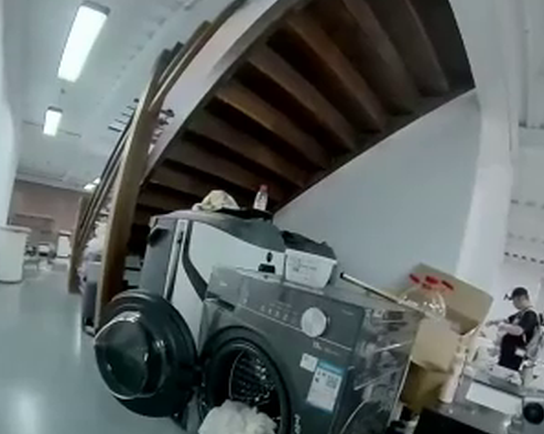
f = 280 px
Question: Tell me how far into the scene the spot at (211, 282) sits, measured from the camera. Answer in feet. Roughly is fine.
Answer: 3

Question: The spot at (204, 81) is less than 10 ft from camera, true? Return a boolean.
Answer: true

Question: Point to a dark front-loading washing machine.
Answer: (315, 385)

